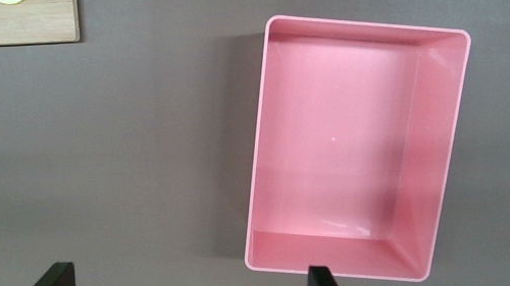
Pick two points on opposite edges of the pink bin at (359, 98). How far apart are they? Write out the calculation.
Real size ≈ 25.2 cm
Opposite edges: (256, 141), (449, 158)
Size in the image = √((449 - 256)² + (158 - 141)²) = 194 px
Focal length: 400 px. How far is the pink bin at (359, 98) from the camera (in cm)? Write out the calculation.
Depth = focal length × real size / size in the image = 400 × 25.2 / 194 = 52.0 cm
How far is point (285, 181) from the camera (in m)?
0.596
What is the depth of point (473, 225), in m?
0.601
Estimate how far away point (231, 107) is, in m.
0.579
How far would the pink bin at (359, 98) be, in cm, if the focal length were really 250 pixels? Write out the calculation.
Depth = focal length × real size / size in the image = 250 × 25.2 / 194 = 32.5 cm
